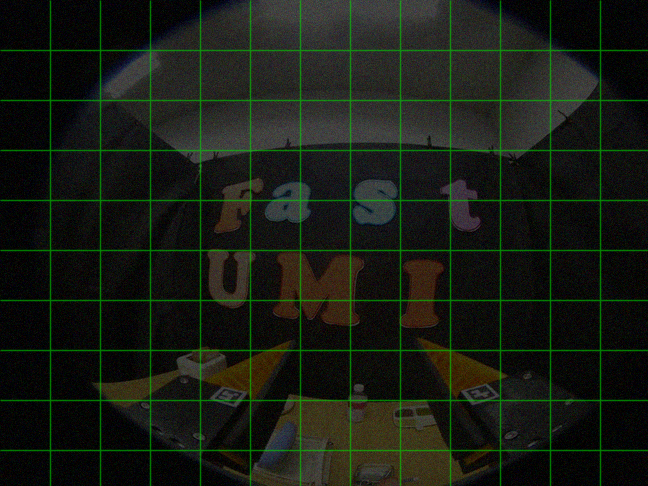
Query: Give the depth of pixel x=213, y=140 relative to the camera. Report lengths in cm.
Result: 148.9 centimetres
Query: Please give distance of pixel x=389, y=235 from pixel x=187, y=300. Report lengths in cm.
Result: 103.6 centimetres
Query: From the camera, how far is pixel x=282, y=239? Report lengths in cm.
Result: 91.3 centimetres
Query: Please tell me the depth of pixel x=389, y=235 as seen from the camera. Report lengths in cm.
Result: 81.6 centimetres
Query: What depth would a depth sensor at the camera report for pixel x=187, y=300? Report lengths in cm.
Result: 94.5 centimetres
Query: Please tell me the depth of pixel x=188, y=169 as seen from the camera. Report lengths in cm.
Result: 120.8 centimetres
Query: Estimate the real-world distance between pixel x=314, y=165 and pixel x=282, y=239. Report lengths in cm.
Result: 45.6 centimetres
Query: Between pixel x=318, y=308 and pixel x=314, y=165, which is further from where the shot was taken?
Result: pixel x=314, y=165
